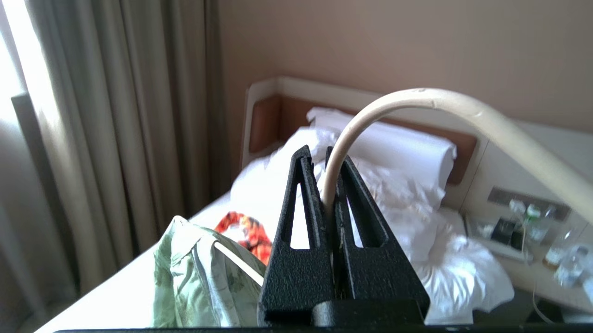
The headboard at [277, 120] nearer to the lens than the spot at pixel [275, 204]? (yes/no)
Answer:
No
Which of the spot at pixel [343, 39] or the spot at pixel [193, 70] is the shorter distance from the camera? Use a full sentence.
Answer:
Between the spot at pixel [193, 70] and the spot at pixel [343, 39], the nearer to the camera turns out to be the spot at pixel [343, 39].
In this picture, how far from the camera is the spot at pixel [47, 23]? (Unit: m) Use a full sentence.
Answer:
Relative to the camera, the spot at pixel [47, 23] sits at a depth of 1.22m.
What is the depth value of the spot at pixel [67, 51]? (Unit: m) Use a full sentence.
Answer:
From the look of it, the spot at pixel [67, 51] is 1.34m from the camera.
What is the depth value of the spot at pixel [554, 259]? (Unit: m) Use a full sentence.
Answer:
The depth of the spot at pixel [554, 259] is 1.41m.
